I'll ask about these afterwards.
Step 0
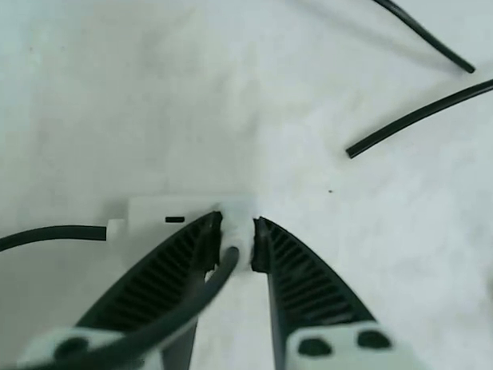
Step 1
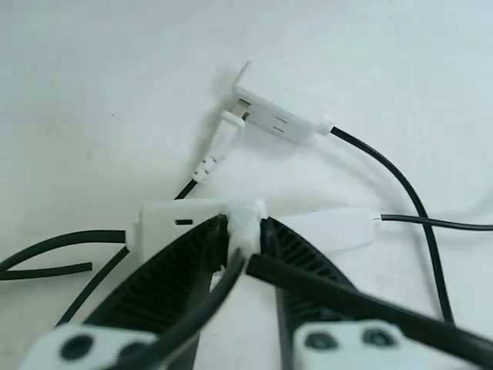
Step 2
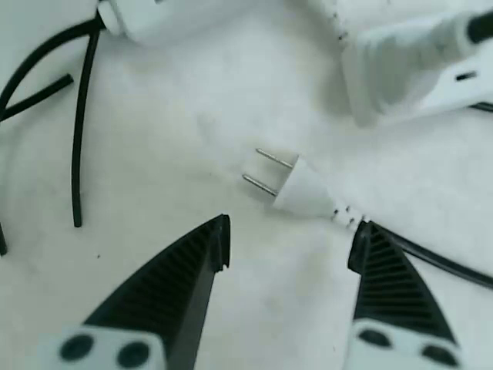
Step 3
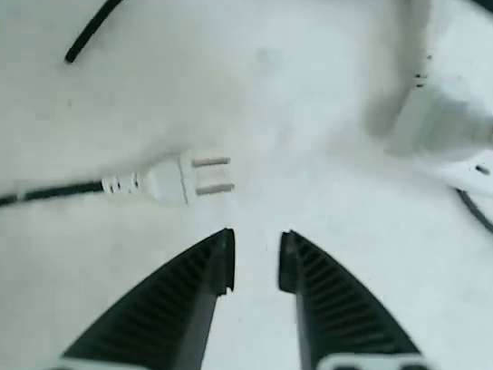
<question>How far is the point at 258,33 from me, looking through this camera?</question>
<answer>161 millimetres</answer>
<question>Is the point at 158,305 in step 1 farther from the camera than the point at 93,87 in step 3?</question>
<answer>no</answer>
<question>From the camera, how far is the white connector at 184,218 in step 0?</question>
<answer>135 millimetres</answer>
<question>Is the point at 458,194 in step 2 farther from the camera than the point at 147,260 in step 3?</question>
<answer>no</answer>
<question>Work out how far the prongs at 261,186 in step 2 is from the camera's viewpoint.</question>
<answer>149 millimetres</answer>
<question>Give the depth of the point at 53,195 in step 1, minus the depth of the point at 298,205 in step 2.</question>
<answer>42 millimetres</answer>
